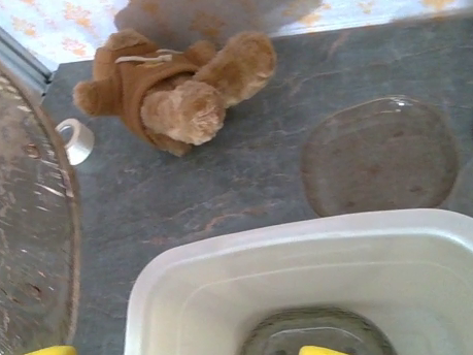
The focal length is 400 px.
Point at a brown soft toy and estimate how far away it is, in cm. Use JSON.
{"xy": [172, 97], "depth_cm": 42.1}
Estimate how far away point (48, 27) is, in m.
0.701
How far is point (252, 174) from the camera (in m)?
0.488
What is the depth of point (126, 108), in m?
0.514
